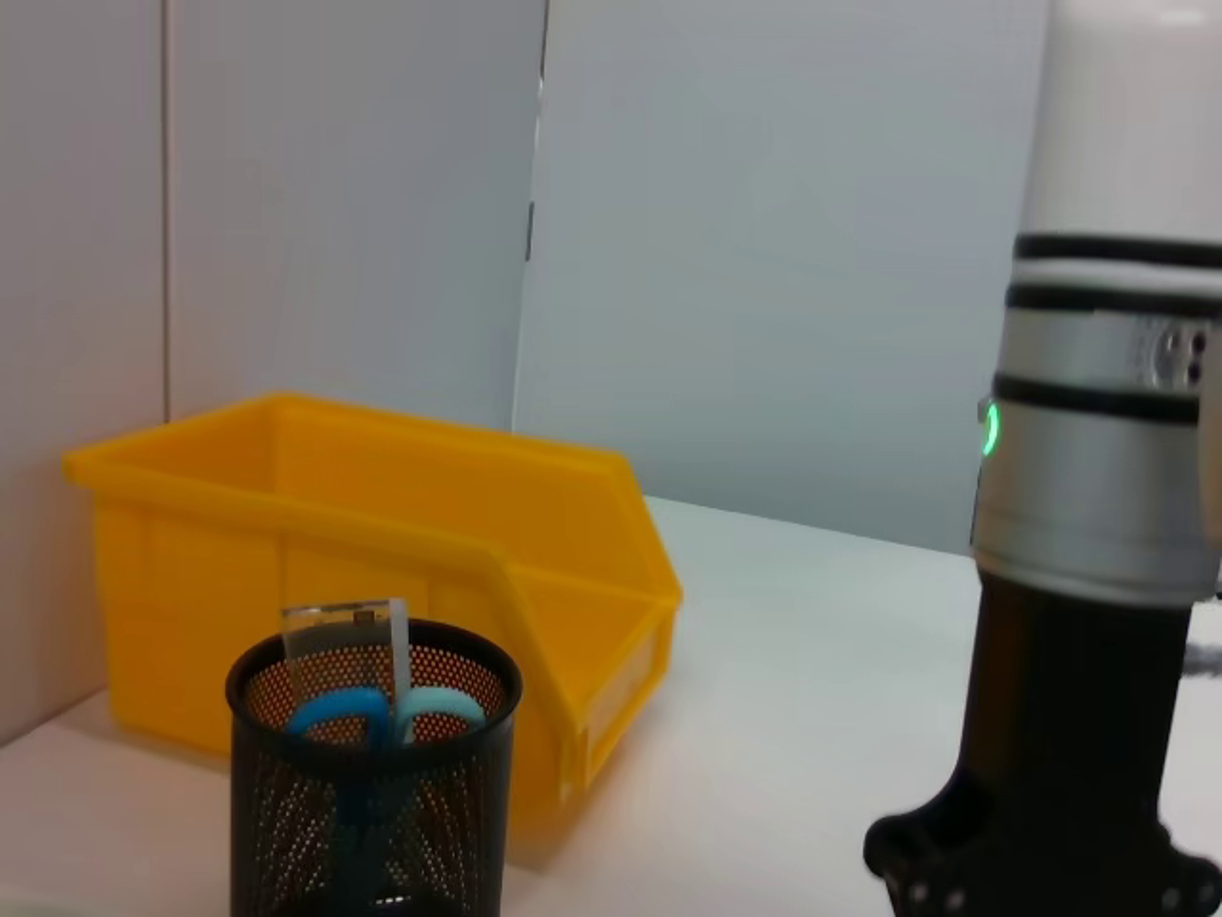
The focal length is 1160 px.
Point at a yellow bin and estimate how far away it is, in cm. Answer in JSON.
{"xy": [384, 554], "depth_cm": 41.3}
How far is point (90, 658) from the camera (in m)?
0.514
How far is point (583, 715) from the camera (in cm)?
41.4
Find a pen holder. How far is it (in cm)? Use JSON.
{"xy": [373, 784], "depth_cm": 30.4}
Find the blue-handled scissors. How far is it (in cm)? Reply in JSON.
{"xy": [350, 702], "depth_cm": 30.5}
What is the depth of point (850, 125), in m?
0.812
